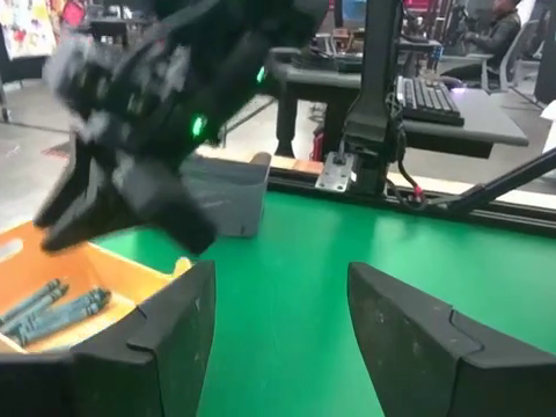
Quick sanity check: the surface at (387,65) more than 100cm out from the camera? True or false? Answer: False
Estimate the true distance between the surface at (516,141) and the surface at (387,65). Give it in centimeters. Answer: Roughly 48.7cm
Tell me how far into the scene the surface at (172,131) sits, measured from the camera. Give it in centimeters. Answer: Roughly 23.0cm
Could you work out the distance between the surface at (295,184) and the surface at (244,299), in centimeters? Answer: Roughly 29.4cm
In this picture, how far from the camera is the surface at (244,299), in centimeters? Answer: Roughly 41.1cm
Does the surface at (295,184) lie farther from the camera than the surface at (516,141)? True or false? Answer: False
The surface at (104,221) or the surface at (390,210): which one is farther away from the camera? Answer: The surface at (390,210)
